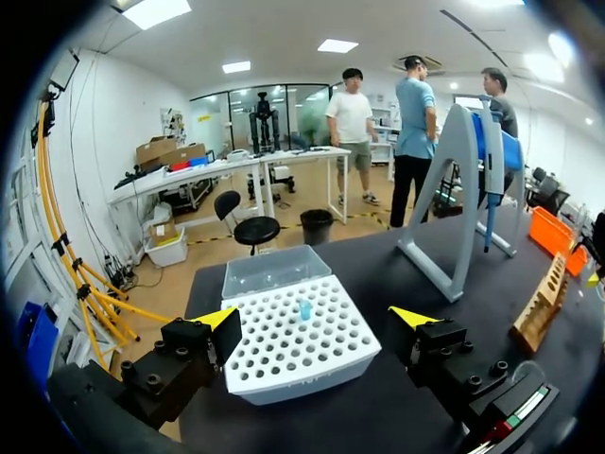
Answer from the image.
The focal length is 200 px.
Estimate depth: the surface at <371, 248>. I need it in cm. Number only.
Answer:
37
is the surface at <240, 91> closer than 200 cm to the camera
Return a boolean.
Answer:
false
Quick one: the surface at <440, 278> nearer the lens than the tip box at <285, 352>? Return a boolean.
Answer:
false
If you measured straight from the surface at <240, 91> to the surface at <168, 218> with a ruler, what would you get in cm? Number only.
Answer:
432
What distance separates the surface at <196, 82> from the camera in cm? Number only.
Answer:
323
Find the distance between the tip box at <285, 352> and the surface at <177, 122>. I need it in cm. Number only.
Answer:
492
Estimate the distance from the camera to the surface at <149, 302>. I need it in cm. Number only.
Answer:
112
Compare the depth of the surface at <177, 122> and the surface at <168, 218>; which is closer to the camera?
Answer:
surface at <168, 218>
